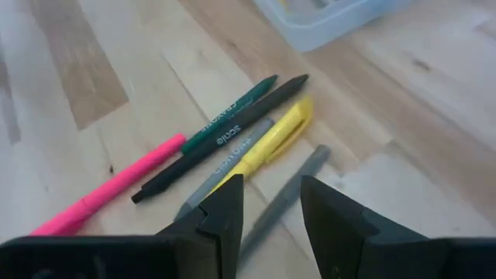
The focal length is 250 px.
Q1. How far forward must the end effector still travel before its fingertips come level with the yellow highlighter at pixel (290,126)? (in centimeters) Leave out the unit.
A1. 6.0

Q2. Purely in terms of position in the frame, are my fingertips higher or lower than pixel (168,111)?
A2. lower

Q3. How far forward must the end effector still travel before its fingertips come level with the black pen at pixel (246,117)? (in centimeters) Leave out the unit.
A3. 7.3

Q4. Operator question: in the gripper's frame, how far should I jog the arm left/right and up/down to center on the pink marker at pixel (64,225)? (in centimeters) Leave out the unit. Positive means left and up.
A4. 12.7, -4.9

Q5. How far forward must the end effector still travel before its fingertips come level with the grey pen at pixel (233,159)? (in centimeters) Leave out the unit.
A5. 5.6

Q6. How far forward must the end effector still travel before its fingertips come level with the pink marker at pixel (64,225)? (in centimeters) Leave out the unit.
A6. 3.3

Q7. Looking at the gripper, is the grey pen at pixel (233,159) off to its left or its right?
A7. left

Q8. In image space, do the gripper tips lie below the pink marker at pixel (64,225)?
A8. no

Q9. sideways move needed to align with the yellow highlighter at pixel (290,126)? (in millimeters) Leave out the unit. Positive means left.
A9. -16

